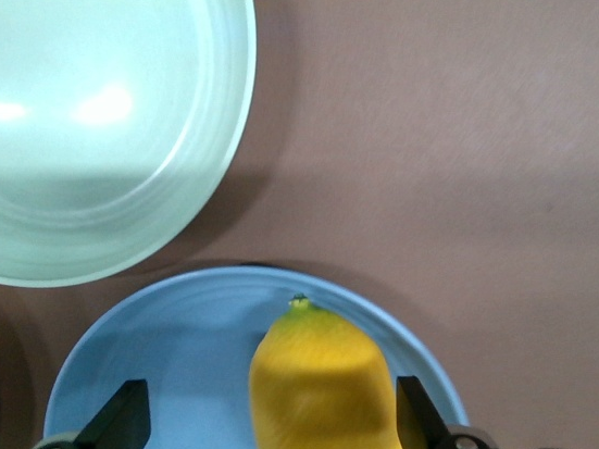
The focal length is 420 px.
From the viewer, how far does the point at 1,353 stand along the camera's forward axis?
218 millimetres

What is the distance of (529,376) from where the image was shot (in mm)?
196

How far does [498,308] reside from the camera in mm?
193

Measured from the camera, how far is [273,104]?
18.7cm

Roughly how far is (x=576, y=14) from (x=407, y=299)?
0.139 metres

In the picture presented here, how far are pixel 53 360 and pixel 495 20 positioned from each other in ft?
0.866

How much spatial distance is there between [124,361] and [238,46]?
0.149m

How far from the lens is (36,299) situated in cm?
21.2

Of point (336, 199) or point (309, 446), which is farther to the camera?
point (336, 199)

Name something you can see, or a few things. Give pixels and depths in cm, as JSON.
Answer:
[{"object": "lemon", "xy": [326, 402], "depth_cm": 14.7}, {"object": "blue plate", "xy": [179, 349], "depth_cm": 20.0}]

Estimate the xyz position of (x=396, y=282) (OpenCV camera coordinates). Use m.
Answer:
(0.045, 0.027, 0.195)

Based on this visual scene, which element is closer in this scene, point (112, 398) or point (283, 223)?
point (112, 398)

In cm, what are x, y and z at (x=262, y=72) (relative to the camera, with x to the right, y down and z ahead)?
(-1.6, -6.7, 18.5)

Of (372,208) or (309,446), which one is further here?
(372,208)

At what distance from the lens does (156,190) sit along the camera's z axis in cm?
18.5

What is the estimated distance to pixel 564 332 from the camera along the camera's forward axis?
0.192 metres

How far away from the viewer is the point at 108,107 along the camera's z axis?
0.187m

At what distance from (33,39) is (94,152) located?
2.14 inches
